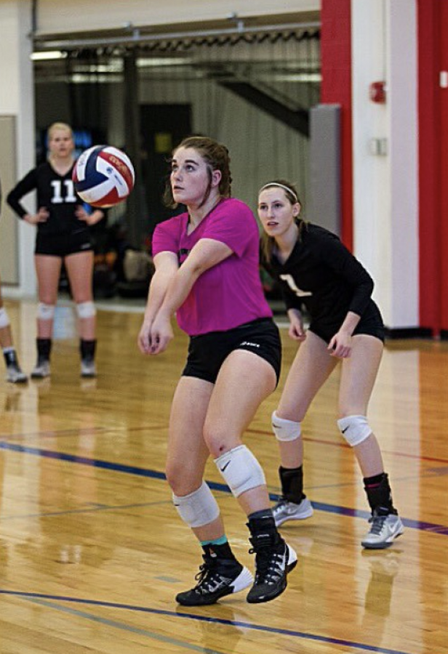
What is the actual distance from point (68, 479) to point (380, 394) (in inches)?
233

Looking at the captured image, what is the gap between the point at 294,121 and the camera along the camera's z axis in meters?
32.3

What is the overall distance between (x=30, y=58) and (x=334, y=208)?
10149 mm

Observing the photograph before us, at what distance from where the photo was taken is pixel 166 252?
31.5ft

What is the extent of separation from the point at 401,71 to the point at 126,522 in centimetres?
1436

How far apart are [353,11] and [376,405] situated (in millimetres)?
8472

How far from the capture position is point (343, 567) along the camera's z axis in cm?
1072

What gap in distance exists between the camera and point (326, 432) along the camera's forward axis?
17047 mm

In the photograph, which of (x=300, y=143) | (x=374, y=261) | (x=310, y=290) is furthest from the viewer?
(x=300, y=143)

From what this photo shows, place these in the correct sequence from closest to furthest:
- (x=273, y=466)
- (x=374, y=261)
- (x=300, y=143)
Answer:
(x=273, y=466) < (x=374, y=261) < (x=300, y=143)

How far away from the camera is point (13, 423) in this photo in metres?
17.8

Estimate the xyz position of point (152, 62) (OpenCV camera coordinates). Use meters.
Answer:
(-0.94, -3.46, 35.91)

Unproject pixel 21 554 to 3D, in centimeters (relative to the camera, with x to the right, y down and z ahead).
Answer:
(-82, 92, 1118)

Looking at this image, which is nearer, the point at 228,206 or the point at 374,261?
the point at 228,206

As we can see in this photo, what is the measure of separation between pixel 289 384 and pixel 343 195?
1511 centimetres

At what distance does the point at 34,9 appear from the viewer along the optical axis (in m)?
35.7

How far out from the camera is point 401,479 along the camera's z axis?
1403 centimetres

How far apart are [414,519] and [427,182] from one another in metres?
14.2

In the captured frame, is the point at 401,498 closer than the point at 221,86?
Yes

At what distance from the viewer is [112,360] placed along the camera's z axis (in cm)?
2441

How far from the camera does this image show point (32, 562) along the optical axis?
10.9m

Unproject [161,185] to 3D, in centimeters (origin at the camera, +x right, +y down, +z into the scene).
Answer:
(-84, -188, 3656)

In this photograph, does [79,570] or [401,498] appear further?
[401,498]
